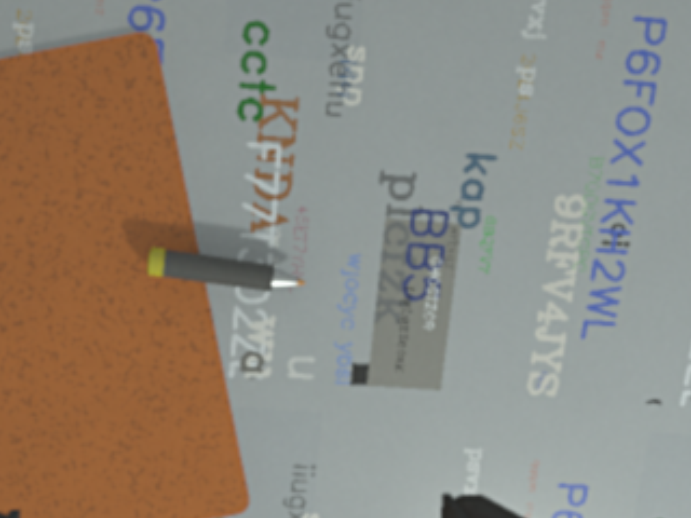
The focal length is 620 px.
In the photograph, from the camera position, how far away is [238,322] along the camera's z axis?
0.348 m

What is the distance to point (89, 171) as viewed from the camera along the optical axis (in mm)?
319

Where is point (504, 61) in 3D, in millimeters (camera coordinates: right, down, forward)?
(82, -107, 357)

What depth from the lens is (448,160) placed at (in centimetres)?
35.9

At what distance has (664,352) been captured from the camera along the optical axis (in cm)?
39.9

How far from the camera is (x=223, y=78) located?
0.329 meters

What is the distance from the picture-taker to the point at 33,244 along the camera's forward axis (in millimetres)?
318

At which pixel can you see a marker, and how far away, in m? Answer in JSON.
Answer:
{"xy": [219, 270], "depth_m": 0.324}

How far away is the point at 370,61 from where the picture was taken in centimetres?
34.3

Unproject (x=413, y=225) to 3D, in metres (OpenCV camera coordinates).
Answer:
(0.035, -0.019, 0.360)

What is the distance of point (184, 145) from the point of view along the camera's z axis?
33.0 cm
